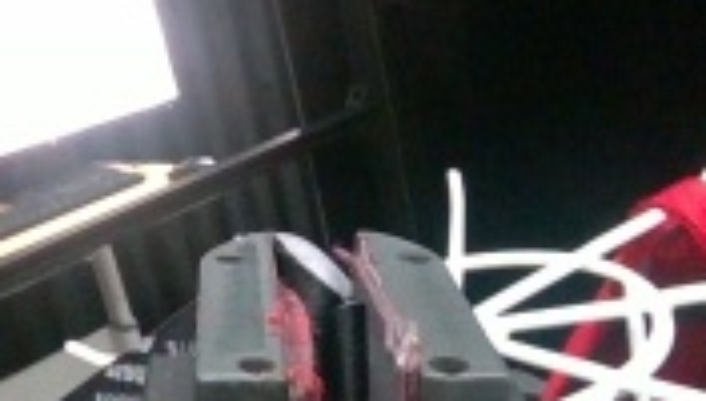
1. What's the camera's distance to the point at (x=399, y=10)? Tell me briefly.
Around 161 cm.
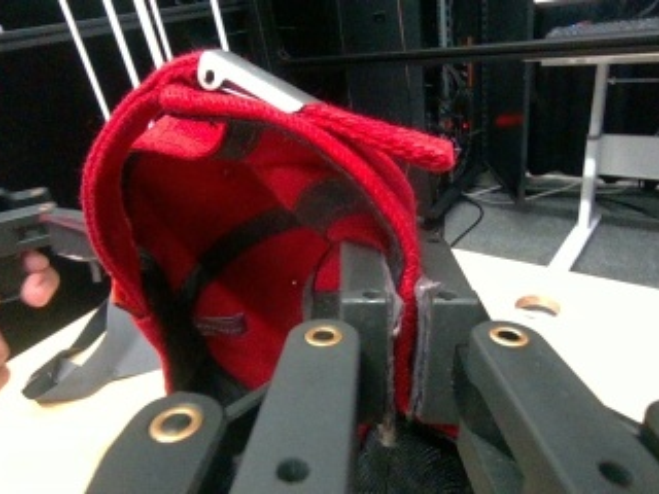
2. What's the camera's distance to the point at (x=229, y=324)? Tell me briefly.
Around 17 cm.
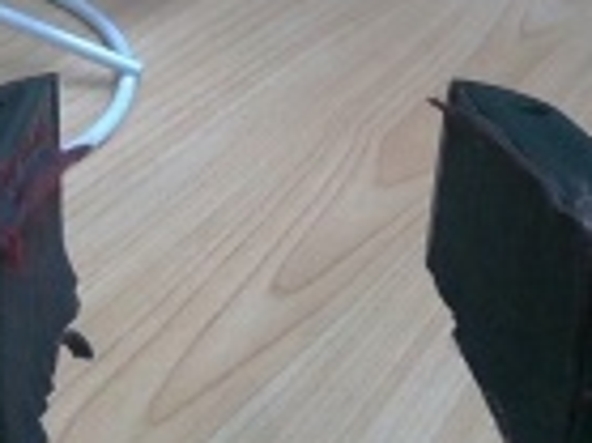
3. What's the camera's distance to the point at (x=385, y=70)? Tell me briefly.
Around 32 cm.
